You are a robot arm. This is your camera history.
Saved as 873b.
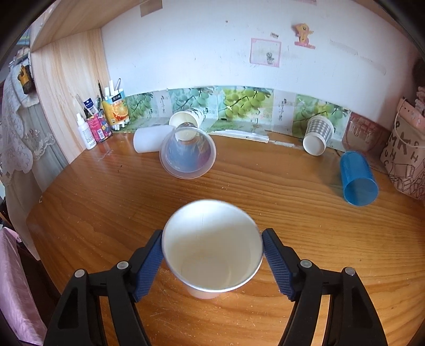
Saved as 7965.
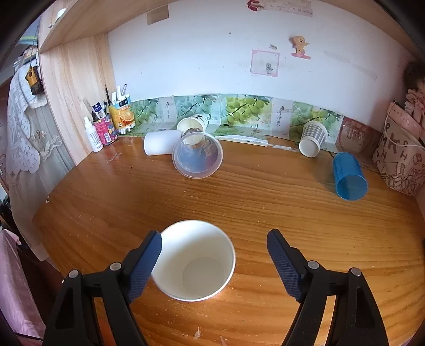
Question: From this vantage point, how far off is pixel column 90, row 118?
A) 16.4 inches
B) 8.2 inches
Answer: A

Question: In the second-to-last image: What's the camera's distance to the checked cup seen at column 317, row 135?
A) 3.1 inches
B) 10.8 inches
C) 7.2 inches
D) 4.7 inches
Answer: B

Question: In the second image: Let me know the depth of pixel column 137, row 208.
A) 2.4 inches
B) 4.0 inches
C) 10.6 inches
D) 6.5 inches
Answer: C

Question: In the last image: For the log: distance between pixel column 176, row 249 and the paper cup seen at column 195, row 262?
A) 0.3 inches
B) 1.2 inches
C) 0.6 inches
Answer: B

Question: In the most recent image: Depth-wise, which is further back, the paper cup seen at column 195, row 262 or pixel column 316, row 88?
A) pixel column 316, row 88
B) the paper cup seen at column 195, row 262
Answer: A

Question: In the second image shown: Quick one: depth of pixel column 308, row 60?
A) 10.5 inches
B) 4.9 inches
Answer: A

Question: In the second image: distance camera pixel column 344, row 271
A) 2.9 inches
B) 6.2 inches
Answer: B

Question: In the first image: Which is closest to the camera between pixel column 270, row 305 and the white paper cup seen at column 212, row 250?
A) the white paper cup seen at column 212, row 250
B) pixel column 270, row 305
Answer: A

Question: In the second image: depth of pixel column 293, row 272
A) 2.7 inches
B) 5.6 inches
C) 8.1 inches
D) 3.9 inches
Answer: A

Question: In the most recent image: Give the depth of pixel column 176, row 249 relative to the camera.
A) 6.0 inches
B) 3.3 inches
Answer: A

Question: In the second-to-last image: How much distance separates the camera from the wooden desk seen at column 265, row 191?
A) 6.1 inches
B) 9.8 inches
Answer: B

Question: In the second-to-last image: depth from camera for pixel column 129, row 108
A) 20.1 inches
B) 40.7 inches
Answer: A

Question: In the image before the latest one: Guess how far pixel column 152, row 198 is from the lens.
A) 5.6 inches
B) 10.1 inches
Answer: B

